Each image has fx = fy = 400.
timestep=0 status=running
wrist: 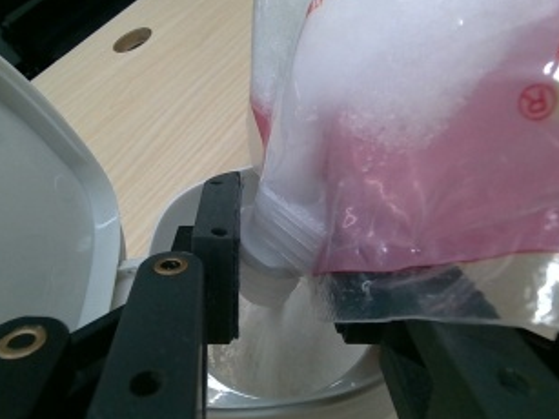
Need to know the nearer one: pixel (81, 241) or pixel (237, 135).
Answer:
Pixel (81, 241).
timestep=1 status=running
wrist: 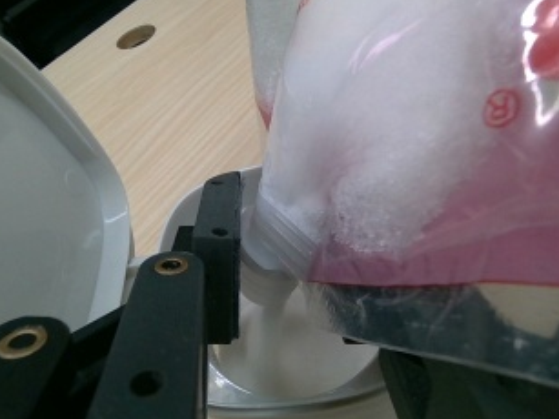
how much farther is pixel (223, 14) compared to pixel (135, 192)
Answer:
0.142 m.
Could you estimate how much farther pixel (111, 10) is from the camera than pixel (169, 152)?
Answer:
0.751 m.
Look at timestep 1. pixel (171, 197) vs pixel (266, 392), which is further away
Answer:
Pixel (171, 197).
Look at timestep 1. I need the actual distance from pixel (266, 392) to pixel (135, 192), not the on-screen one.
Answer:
0.178 m.
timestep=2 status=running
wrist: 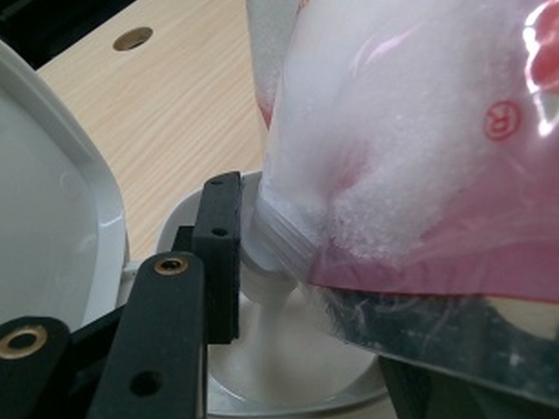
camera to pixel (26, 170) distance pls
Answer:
0.099 m.
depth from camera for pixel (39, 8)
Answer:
1.144 m.
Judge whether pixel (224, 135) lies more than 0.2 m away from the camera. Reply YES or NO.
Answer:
YES.
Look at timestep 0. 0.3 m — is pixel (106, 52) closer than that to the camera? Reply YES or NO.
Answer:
NO.
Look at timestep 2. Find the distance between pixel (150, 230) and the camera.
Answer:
0.262 m.
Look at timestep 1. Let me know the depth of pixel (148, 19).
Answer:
0.471 m.
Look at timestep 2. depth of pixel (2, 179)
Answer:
0.092 m.
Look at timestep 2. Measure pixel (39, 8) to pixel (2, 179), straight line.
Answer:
1.383 m.
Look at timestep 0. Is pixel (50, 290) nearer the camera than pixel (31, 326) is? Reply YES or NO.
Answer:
NO.
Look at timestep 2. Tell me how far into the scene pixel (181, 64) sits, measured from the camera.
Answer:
0.387 m.
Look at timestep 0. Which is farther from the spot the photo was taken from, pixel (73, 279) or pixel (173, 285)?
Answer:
Pixel (73, 279).
